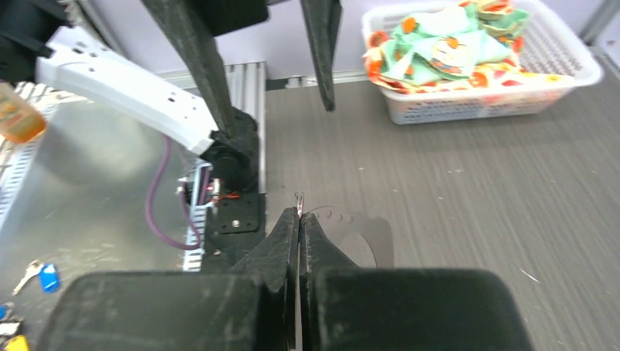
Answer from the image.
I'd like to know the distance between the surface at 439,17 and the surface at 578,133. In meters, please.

Just about 0.328 m.

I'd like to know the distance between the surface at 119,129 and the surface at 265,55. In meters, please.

Just about 0.346 m.

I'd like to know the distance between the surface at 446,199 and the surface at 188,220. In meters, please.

Just about 0.422 m.

